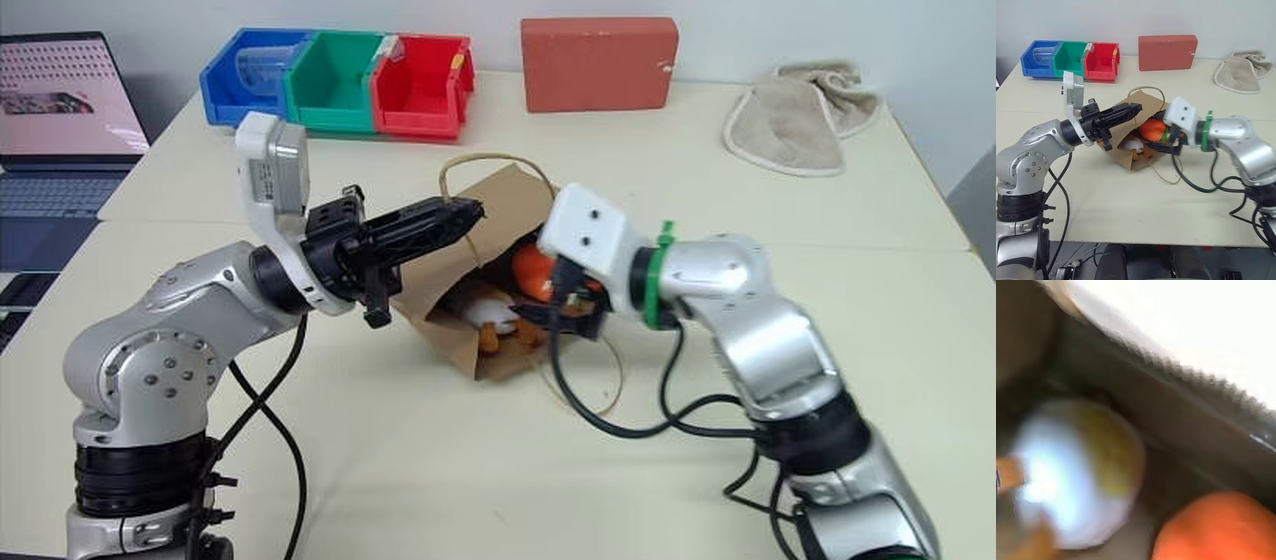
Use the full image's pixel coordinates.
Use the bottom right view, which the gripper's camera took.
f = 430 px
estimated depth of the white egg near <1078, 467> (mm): 175
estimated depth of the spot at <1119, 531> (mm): 198
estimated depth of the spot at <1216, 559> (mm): 158
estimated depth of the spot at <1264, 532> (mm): 163
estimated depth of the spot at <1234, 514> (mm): 168
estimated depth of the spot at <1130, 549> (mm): 195
